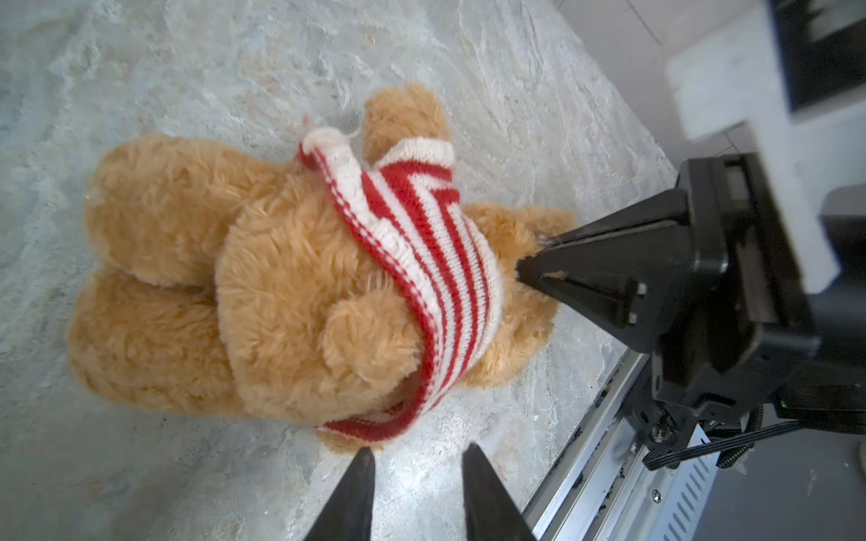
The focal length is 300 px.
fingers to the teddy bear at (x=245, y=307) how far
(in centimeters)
7.4 centimeters
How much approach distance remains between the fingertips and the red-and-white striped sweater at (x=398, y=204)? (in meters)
0.056 meters
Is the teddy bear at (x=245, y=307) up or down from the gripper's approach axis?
up
